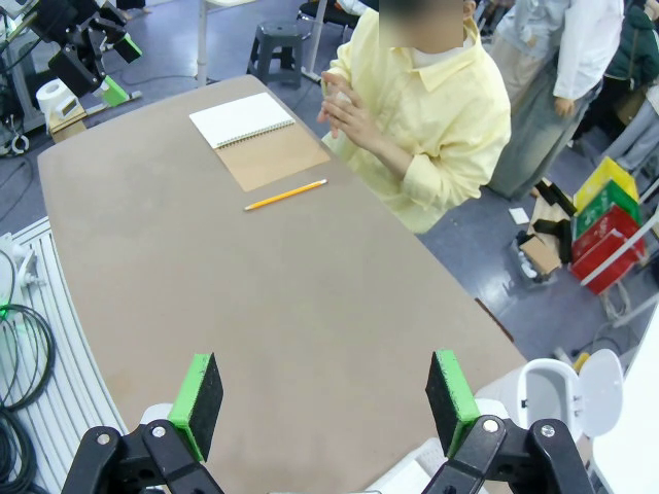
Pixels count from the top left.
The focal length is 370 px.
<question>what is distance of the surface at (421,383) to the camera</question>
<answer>0.55m</answer>
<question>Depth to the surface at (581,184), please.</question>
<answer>2.66m</answer>
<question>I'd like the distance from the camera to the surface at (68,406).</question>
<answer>0.53m</answer>
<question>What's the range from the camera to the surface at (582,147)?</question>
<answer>3.03m</answer>
